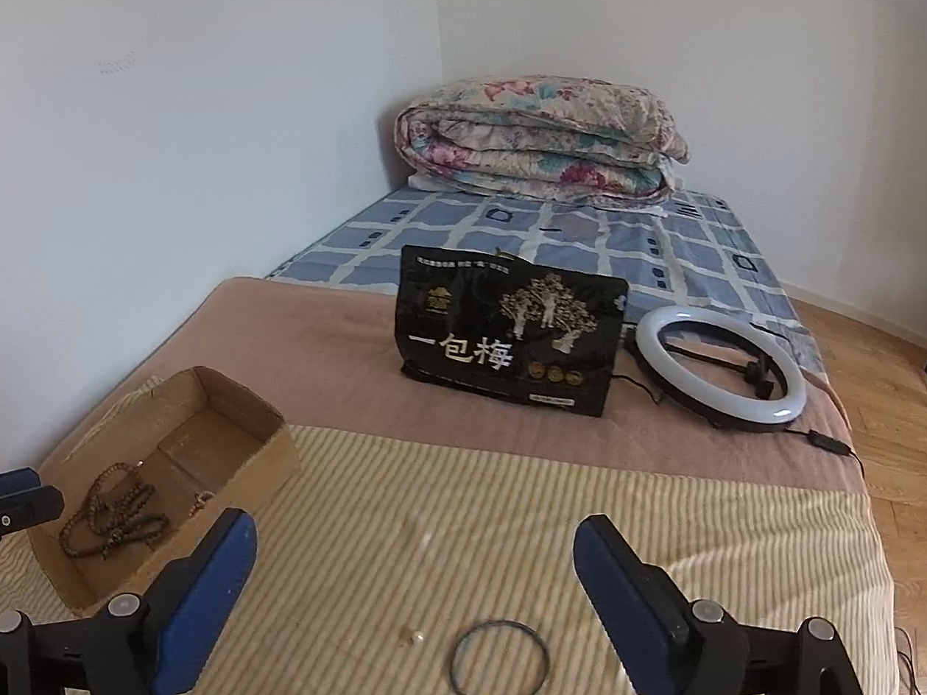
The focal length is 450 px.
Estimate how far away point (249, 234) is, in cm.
75.2
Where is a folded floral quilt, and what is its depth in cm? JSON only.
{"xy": [540, 135], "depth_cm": 94.5}
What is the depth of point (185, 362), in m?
0.572
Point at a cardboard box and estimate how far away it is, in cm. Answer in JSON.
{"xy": [267, 459], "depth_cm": 36.9}
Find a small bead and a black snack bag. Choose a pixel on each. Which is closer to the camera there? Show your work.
Small bead: at (415, 636), depth ≈ 28.9 cm
Black snack bag: at (510, 334), depth ≈ 44.6 cm
Compare the depths: 28.9 < 44.6
Closer: small bead
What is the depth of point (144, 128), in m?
0.479
